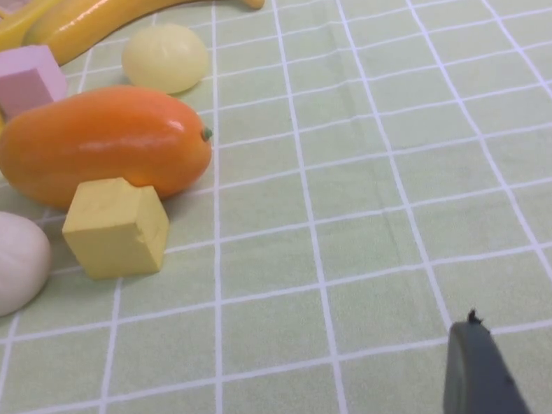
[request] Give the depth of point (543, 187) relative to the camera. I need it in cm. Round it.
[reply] Looks like 31 cm.
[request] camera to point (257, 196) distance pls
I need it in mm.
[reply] Depth: 347 mm.
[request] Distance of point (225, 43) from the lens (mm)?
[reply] 476 mm from the camera.
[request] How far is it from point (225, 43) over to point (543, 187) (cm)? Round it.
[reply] roughly 26 cm
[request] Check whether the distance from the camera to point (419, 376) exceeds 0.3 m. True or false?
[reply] false
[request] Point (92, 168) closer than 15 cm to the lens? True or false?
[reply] false
